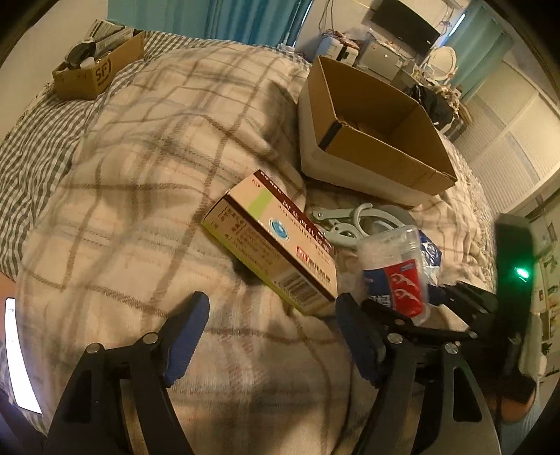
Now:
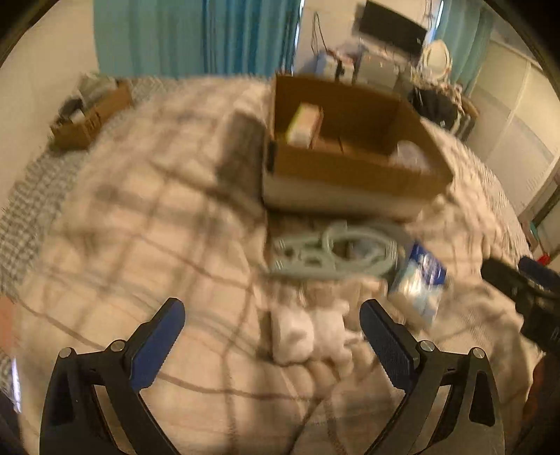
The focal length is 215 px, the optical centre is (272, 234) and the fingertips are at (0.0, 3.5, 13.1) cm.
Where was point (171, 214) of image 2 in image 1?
[230, 175]
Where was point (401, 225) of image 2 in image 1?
[407, 211]
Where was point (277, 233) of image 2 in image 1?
[311, 204]
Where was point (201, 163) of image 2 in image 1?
[252, 127]
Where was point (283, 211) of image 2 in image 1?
[315, 184]
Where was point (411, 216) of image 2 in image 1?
[415, 205]
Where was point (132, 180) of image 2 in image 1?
[188, 133]
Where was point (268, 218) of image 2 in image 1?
[306, 190]
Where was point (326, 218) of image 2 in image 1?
[350, 195]
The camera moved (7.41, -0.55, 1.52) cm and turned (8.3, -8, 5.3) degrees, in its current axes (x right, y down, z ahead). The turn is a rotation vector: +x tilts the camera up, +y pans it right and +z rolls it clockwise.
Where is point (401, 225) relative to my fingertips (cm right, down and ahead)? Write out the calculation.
In image 1: (407, 211)
Lens distortion: too large to triangulate
Depth ≈ 23.7 cm
Right of the camera ≈ 16.4 cm
Down from the camera ≈ -1.2 cm
Offset = (right, down, depth) − fingertips = (16.4, -1.2, 23.7) − (0.0, 3.5, 13.1) = (16.4, -4.7, 10.6) cm
Would the fingertips close on that exact spot? no
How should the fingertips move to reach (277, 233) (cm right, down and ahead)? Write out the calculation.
In image 1: (311, 204)
Lens distortion: small
Corrected for the turn = (311, 204) rotated by (-8.3, 8, -5.3) degrees = (341, 230)
Shift in x = 341 − 277 = 64 px
Pixels from centre = 341 − 272 = 69 px
Depth = (focal length × move right − pixels from centre × move ahead) / shift = (215 × 7.41 − 69 × 1.52) / 64 = (1593.15 − 104.88) / 64 = 1488.27 / 64 = 23.3 cm
Right of the camera = (x − centre x) × depth / focal length = (277 − 272) × 23.3 / 215 = 0.5 cm
Down from the camera = (y − centre y) × depth / focal length = (233 − 234) × 23.3 / 215 = -0.1 cm
Offset = (right, down, depth) − fingertips = (0.5, -0.1, 23.3) − (0.0, 3.5, 13.1) = (0.5, -3.6, 10.2) cm
Would the fingertips close on that exact spot? no
